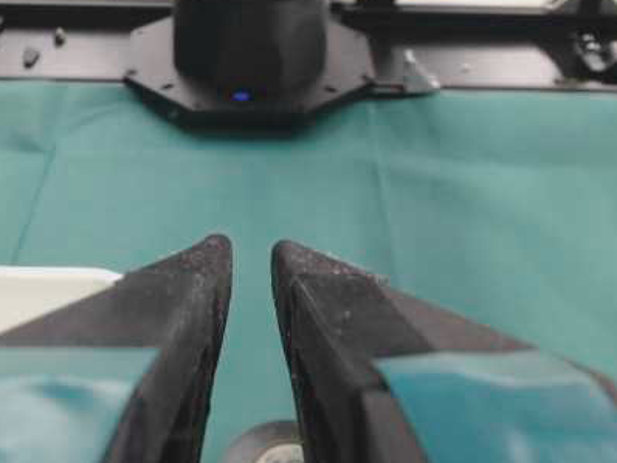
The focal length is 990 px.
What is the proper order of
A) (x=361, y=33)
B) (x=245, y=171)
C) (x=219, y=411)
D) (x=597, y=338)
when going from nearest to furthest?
(x=219, y=411) < (x=597, y=338) < (x=245, y=171) < (x=361, y=33)

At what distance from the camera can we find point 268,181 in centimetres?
72.8

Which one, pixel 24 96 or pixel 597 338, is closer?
pixel 597 338

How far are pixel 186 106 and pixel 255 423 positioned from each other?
1.077 feet

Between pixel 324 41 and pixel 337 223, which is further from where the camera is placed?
pixel 324 41

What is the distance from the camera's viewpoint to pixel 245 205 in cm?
69.9

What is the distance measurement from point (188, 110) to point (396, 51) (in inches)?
9.62

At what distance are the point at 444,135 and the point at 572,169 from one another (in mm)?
102

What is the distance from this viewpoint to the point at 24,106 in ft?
2.588

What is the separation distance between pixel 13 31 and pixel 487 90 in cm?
44.6

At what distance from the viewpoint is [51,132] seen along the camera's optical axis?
0.765 m

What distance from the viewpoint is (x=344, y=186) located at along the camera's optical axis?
0.731m

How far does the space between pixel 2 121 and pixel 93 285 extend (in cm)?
28.1

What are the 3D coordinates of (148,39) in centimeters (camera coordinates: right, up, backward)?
(-14.4, 17.3, -87.7)

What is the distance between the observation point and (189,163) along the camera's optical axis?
74.3 cm

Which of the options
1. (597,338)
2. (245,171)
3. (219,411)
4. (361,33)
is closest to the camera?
(219,411)

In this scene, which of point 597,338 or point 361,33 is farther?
point 361,33

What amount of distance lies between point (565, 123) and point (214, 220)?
1.058 feet

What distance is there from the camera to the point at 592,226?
0.709 m

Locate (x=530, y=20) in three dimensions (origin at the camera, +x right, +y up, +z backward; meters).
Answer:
(0.216, 0.205, -0.978)

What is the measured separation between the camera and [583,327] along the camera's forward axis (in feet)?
2.014

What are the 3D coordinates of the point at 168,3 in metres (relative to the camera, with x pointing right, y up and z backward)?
(-0.137, 0.223, -0.955)

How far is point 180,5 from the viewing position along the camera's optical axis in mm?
781
